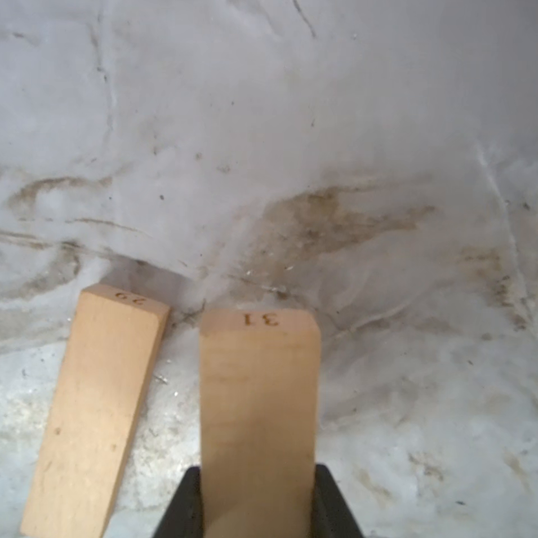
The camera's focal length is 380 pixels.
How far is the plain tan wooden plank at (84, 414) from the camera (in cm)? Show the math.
Real size ≈ 2.5 cm
Edges: (51, 405), (134, 428)
Size in pixels = √((134 - 51)² + (428 - 405)²) = 86 px
Distance = focal length × real size / size in pixels = 380 × 2.5 / 86 = 11.0 cm
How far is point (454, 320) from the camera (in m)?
0.132
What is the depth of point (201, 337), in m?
0.076
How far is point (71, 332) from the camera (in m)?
0.111
